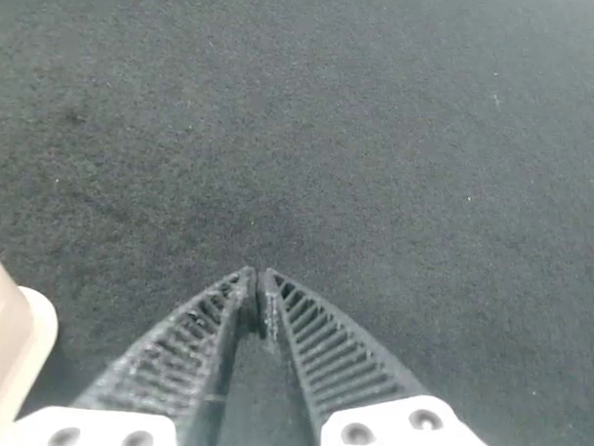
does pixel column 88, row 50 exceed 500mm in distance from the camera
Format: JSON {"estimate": false}
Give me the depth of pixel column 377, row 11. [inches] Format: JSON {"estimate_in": 10.5}
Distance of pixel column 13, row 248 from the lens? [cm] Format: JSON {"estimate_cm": 16.6}
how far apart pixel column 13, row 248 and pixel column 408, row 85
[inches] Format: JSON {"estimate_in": 7.9}
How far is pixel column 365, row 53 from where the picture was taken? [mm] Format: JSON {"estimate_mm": 246}
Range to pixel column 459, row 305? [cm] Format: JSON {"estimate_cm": 18.2}
